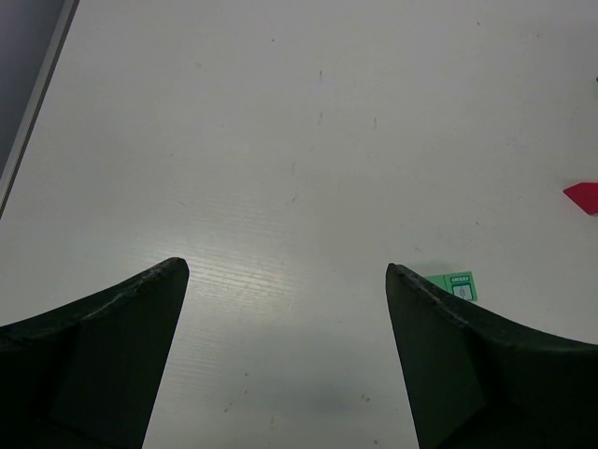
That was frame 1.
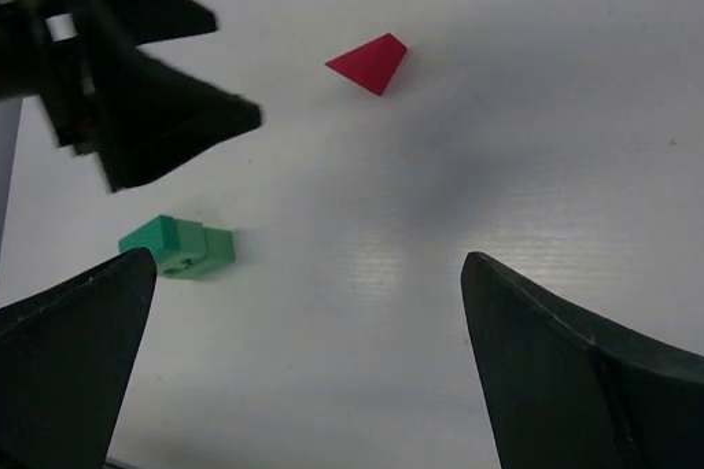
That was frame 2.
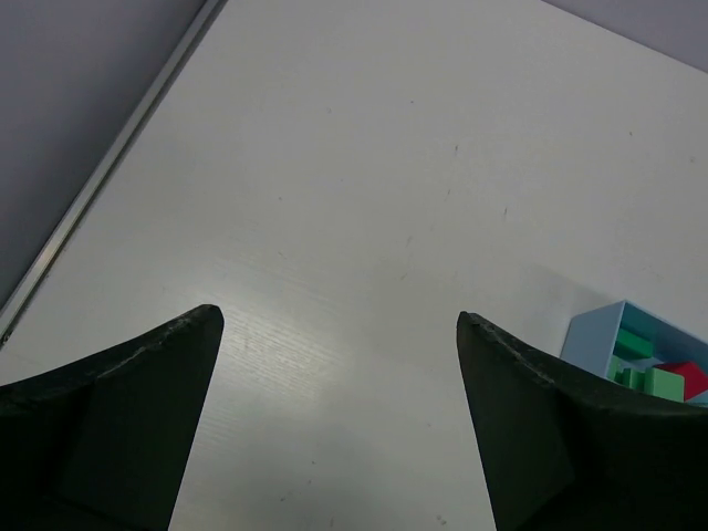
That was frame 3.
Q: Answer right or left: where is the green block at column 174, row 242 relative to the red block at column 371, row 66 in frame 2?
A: left
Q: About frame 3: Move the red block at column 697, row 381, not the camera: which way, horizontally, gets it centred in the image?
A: left
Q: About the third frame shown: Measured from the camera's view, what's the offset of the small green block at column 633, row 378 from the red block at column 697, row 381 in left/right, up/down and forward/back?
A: left: 7 centimeters, up: 1 centimeter, back: 1 centimeter
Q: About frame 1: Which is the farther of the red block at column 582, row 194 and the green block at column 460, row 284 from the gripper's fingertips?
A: the red block
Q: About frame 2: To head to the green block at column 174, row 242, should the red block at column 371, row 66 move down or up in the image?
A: down
